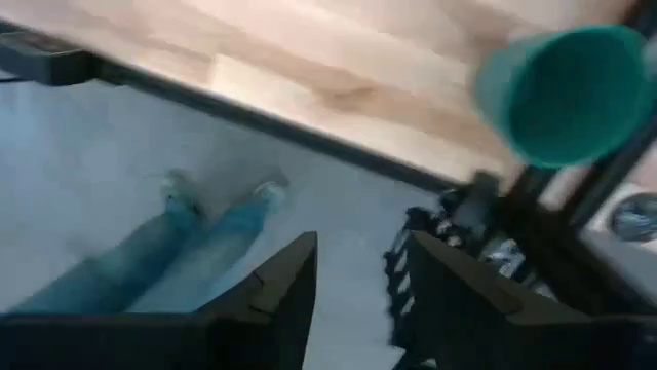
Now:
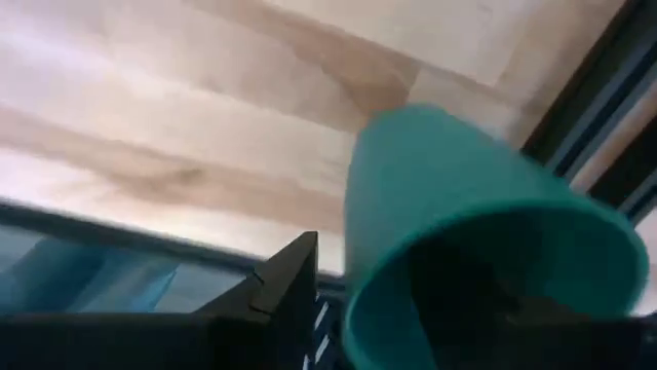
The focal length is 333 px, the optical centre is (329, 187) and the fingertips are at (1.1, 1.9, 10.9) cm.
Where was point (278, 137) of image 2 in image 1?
[423, 66]
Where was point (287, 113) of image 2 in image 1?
[431, 50]
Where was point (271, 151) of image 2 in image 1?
[418, 76]
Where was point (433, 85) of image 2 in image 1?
[524, 33]
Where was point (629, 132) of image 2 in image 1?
out of view
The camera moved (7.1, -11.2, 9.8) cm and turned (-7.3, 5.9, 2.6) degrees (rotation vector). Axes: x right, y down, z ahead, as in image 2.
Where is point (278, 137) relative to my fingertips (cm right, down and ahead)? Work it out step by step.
Match in image 1: (423, 66)
Lens distortion: small
With the camera's turn undone = (423, 66) rotated by (7.3, -5.9, -2.6) degrees = (384, 15)
Parallax in y = 15 - 137 = -122 px
Pixels from centre = 15 - 187 = -172 px
Depth = (focal length * move down - pixels from centre * move ahead) / parallax = (333 * (-11.2) - (-172) * 9.8) / (-122) = (-3729.6 - (-1685.6)) / (-122) = -2044 / (-122) = 16.8 cm
Right of the camera = (x - centre x) * depth / focal length = (278 - 329) * 16.8 / 333 = -2.6 cm
Down from the camera = (y - centre y) * depth / focal length = (137 - 187) * 16.8 / 333 = -2.5 cm
Offset = (right, down, depth) - fingertips = (-2.6, -2.5, 16.8) - (1.1, 1.9, 10.9) = (-3.7, -4.4, 5.9) cm
Between the fingers? no
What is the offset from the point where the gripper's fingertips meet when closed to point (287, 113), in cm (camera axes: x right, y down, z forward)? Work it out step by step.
Match in image 1: (431, 50)
Lens distortion: small
With the camera's turn undone = (431, 50) rotated by (7.3, -5.9, -2.6) degrees = (392, -2)
Parallax in y = -2 - 113 = -115 px
Pixels from centre = -2 - 187 = -189 px
Depth = (focal length * move down - pixels from centre * move ahead) / parallax = (333 * (-11.2) - (-189) * 9.8) / (-115) = (-3729.6 - (-1852.2)) / (-115) = -1877.4 / (-115) = 16.3 cm
Right of the camera = (x - centre x) * depth / focal length = (287 - 329) * 16.3 / 333 = -2.1 cm
Down from the camera = (y - centre y) * depth / focal length = (113 - 187) * 16.3 / 333 = -3.6 cm
Offset = (right, down, depth) - fingertips = (-2.1, -3.6, 16.3) - (1.1, 1.9, 10.9) = (-3.2, -5.5, 5.4) cm
Between the fingers? no
